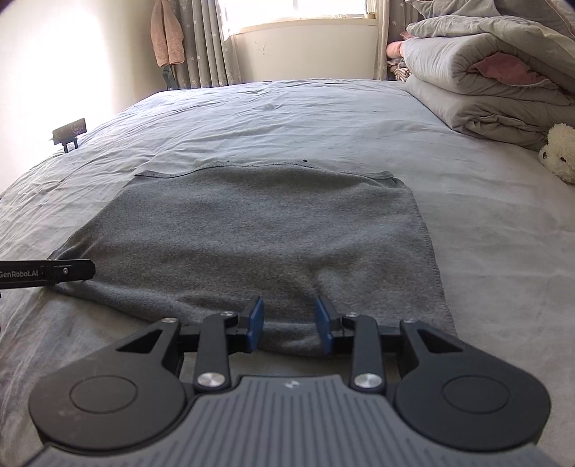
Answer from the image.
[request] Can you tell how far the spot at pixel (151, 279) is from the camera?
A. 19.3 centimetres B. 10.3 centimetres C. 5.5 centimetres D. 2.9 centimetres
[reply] A. 19.3 centimetres
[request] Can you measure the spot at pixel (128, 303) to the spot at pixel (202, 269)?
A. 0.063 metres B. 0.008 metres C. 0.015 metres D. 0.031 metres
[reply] A. 0.063 metres
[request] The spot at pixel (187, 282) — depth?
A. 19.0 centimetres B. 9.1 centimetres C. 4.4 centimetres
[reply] A. 19.0 centimetres
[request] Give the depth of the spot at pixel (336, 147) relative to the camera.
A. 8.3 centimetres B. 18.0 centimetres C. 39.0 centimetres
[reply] C. 39.0 centimetres
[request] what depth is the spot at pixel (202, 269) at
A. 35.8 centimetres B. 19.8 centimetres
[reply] B. 19.8 centimetres
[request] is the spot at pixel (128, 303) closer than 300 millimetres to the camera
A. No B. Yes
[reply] B. Yes
